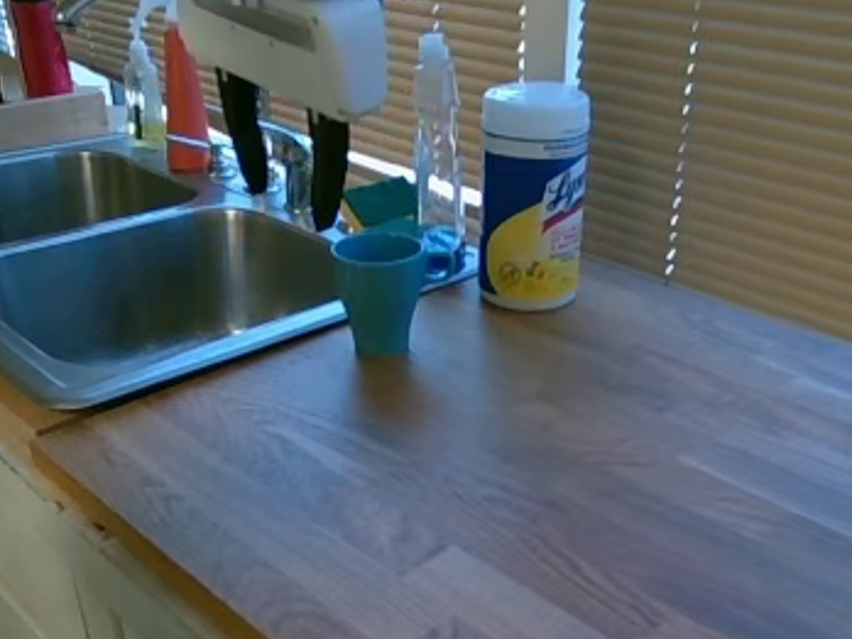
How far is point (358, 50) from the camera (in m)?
0.603
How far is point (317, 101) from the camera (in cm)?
63.9
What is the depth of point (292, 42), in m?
0.630
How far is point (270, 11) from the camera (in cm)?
63.7
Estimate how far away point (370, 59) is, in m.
0.611
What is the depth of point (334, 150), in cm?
67.7
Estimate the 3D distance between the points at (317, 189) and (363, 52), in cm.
11.7
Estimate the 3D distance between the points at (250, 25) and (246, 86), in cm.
6.5
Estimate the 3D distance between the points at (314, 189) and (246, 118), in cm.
8.9
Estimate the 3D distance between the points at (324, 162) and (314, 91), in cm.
5.5
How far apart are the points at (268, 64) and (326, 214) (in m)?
0.108
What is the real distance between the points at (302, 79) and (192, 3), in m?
0.131
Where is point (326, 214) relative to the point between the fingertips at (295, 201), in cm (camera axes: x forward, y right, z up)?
-3.4, 2.9, -1.8
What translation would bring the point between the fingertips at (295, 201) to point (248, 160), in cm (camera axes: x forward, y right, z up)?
0.2, -3.6, 3.3
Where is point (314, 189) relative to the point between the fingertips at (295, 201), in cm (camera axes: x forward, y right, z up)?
-4.8, 2.2, -0.3
